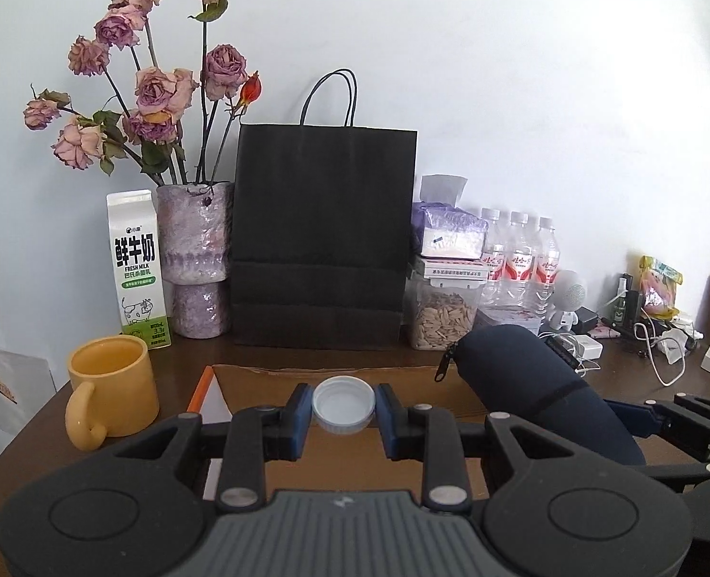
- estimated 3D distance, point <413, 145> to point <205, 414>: 406 millimeters
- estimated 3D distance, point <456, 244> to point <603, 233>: 431 millimeters
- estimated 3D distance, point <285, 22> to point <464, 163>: 405 millimeters
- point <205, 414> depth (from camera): 262 millimeters
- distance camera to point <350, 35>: 501 millimeters
